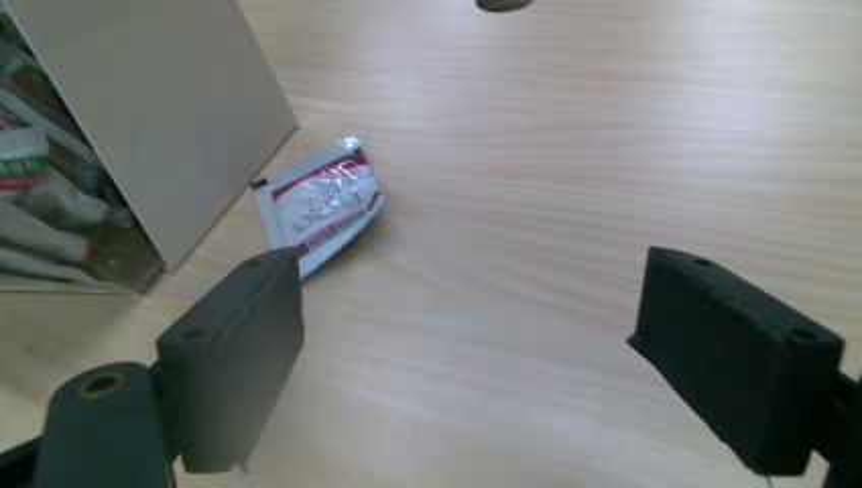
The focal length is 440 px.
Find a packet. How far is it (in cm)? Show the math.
Location: (322, 200)
Opposite edges: (266, 236), (375, 182)
Apparent size = √((375 - 266)² + (236 - 182)²) = 122 px
Actual size ≈ 6.7 cm
Distance = focal length × actual size / apparent size = 440 × 6.7 / 122 = 24.2 cm
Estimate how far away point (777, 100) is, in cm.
23.4
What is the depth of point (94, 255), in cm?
20.8
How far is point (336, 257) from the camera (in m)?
0.227
